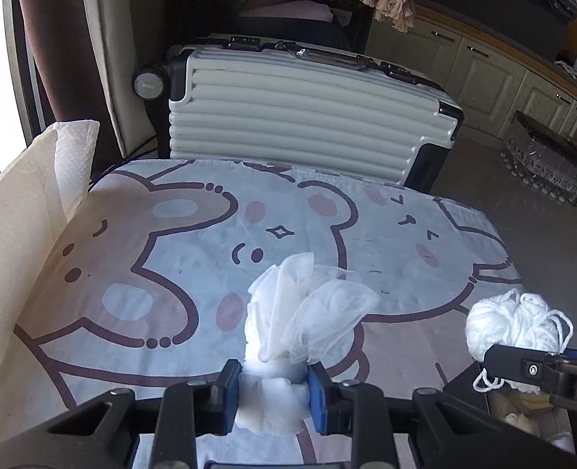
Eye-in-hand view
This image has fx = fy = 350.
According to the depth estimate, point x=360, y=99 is five hundred thirteen millimetres from the camera.
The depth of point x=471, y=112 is one thousand three hundred twenty-nine millimetres.
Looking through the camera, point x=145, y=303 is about three hundred sixty-one millimetres away.
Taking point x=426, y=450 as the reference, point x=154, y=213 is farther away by four hundred six millimetres.
